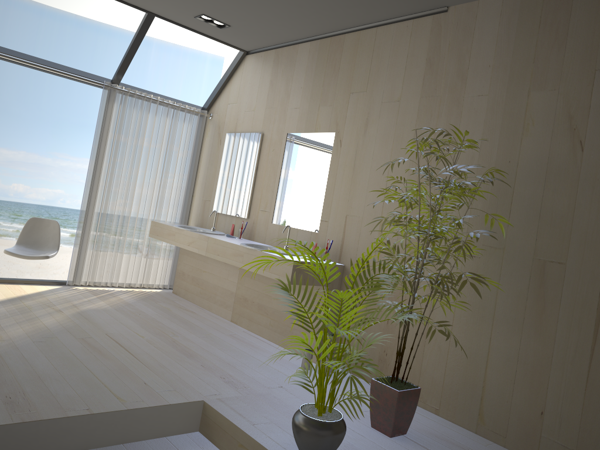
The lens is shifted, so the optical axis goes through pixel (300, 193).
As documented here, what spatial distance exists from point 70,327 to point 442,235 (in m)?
2.78

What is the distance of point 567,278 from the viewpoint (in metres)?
2.84

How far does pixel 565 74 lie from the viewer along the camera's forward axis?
3019mm

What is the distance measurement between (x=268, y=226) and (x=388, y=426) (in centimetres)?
242

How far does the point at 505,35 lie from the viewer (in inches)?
132

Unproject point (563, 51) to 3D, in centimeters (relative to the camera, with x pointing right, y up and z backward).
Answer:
(155, 83, -304)

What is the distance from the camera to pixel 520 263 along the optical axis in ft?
9.99

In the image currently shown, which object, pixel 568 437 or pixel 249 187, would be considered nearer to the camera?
pixel 568 437

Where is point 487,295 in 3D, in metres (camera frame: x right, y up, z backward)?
(1.15, -0.62, -3.17)

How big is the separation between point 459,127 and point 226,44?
2923mm

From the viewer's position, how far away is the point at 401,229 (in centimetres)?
301

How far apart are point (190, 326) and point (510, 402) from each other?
261 centimetres

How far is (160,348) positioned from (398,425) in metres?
1.76

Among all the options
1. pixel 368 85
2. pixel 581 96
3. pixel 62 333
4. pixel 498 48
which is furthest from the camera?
pixel 368 85

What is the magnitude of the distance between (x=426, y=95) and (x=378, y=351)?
1.87 metres

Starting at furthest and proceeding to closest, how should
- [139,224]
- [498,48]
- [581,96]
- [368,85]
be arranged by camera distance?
[139,224]
[368,85]
[498,48]
[581,96]

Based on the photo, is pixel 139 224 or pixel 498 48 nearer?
pixel 498 48

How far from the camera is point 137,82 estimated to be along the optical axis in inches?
600

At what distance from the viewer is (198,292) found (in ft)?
17.7

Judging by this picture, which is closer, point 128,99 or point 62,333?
point 62,333

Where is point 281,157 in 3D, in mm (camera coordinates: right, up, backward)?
(-175, 341, -4911)

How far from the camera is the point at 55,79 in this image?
14.3 metres

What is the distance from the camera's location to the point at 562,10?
3087 millimetres
